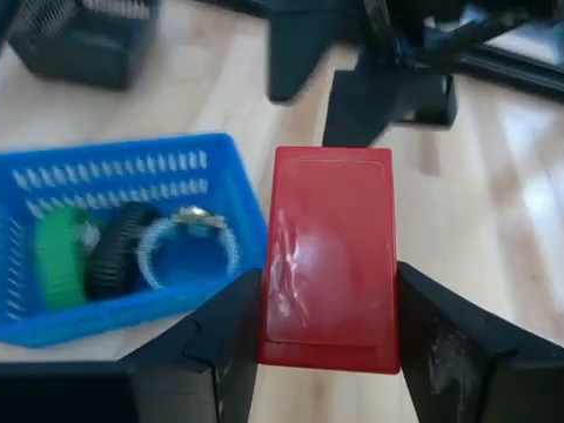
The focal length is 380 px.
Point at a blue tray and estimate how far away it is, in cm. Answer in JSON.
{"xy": [174, 172], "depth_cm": 27.0}
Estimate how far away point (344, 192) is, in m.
0.105
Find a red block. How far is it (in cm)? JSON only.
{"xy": [330, 288], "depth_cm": 9.6}
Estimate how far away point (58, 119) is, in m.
0.324
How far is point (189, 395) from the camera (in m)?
0.047
